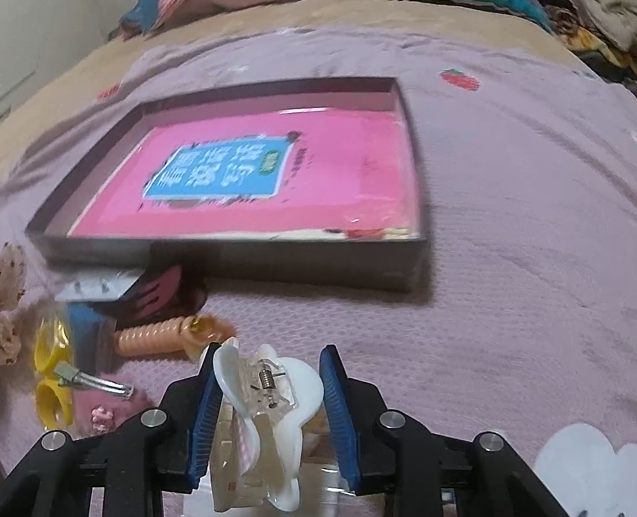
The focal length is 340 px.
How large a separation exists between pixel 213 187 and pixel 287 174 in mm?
61

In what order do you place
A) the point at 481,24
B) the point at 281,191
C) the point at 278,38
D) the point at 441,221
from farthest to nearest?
the point at 481,24, the point at 278,38, the point at 281,191, the point at 441,221

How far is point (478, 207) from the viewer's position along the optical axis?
220 millimetres

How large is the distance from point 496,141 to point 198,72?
0.44 metres

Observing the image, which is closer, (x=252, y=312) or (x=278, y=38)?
(x=252, y=312)

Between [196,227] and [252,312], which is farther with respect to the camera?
[196,227]

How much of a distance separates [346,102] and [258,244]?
22.4 cm

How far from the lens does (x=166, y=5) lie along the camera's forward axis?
926 mm

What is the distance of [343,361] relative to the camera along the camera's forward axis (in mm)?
163

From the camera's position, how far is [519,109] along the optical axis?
30.6 cm

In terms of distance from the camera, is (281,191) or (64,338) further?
(281,191)

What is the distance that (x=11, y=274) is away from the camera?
16.5cm

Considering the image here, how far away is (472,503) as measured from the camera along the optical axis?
0.05 meters

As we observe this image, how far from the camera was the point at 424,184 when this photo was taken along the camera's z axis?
24.0 centimetres

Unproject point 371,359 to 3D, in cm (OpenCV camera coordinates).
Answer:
(2.7, 5.0, 16.3)

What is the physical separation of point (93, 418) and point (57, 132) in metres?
0.48

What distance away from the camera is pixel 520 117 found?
296 millimetres

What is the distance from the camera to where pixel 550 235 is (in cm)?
19.7

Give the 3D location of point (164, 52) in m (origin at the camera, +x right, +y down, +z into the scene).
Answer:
(-0.309, -0.446, 0.567)

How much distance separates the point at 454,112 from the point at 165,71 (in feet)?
1.62

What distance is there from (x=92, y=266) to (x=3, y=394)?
0.13m

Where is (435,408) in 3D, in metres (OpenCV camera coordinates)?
(0.057, 0.070, 0.143)

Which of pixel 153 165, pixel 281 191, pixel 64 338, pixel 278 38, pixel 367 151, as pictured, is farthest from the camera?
pixel 278 38
